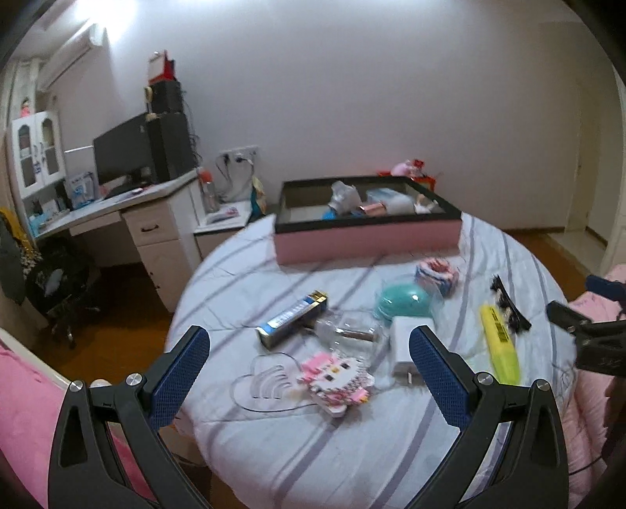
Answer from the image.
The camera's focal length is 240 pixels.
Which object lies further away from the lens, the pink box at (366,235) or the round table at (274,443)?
the pink box

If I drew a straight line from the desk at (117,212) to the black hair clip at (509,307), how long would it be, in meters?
1.413 meters

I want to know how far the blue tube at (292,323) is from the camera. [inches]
8.5 inches

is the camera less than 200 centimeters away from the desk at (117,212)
yep

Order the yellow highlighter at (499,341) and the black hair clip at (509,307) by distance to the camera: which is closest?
the yellow highlighter

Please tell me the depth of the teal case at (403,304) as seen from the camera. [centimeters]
20.8 centimeters

